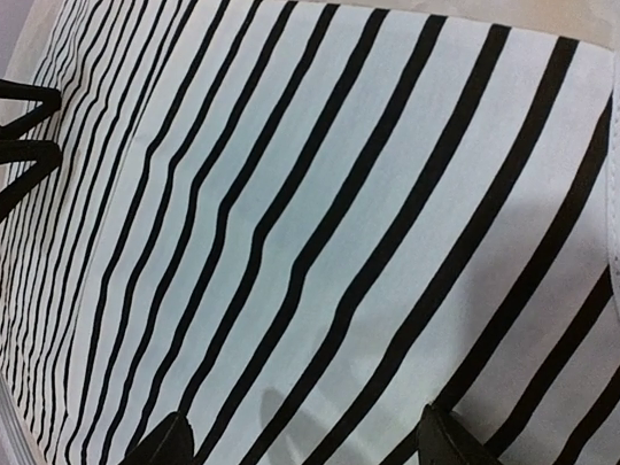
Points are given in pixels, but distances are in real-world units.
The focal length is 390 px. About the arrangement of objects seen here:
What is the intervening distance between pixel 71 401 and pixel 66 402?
1.3cm

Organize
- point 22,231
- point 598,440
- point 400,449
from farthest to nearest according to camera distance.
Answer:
point 22,231
point 400,449
point 598,440

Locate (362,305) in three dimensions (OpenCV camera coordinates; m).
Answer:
(0.015, 0.021, 0.109)

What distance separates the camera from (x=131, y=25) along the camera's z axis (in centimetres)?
19.3

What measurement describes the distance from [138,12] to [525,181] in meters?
0.220

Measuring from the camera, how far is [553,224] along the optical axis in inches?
3.25

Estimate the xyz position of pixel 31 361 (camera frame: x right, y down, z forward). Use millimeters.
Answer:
(-235, 109, 261)

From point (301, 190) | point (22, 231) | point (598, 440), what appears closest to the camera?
point (598, 440)

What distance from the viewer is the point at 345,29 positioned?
116 millimetres

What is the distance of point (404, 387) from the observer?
0.101 metres

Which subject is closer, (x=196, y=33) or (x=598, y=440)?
(x=598, y=440)

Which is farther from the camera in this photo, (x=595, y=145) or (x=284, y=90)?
(x=284, y=90)

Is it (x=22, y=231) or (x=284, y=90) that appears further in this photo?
(x=22, y=231)

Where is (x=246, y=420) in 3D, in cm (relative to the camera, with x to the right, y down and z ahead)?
(-2.3, 6.8, 13.0)

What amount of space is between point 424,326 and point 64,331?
22.7cm

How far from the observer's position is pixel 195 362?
14.5 cm

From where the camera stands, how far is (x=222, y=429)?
0.446 ft

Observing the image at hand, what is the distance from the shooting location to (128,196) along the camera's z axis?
0.176 meters

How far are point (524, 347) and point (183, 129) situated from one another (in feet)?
0.482

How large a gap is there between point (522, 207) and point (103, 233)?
0.191m

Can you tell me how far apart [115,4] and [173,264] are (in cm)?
19.3

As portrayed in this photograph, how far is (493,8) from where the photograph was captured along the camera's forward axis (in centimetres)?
9.0

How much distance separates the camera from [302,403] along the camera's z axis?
0.387 feet
